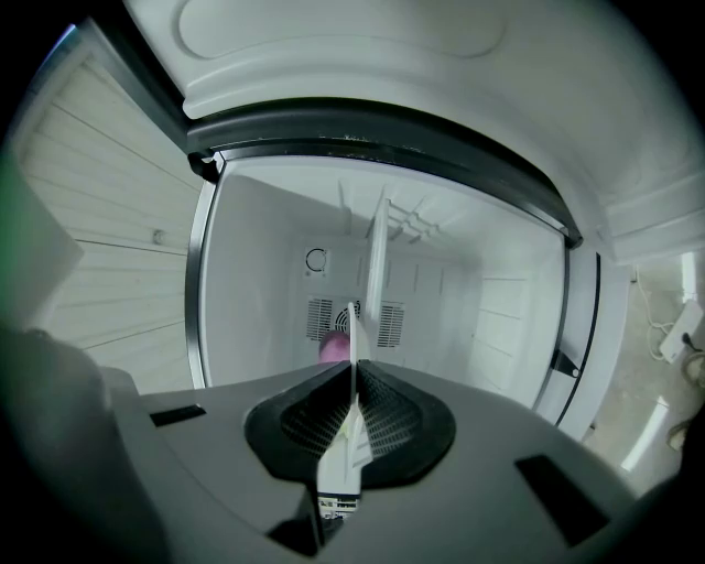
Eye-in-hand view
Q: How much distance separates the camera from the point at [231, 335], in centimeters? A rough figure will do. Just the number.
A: 15
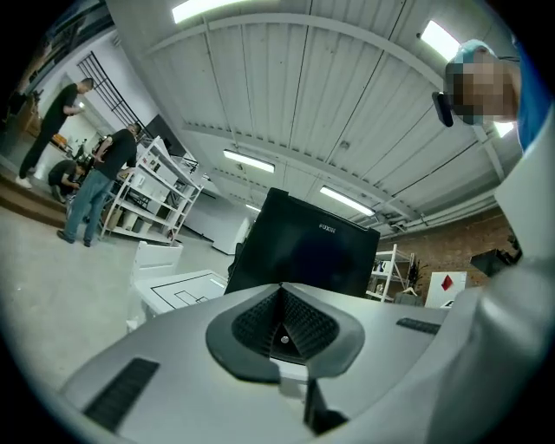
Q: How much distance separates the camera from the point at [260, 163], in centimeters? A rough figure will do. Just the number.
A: 239
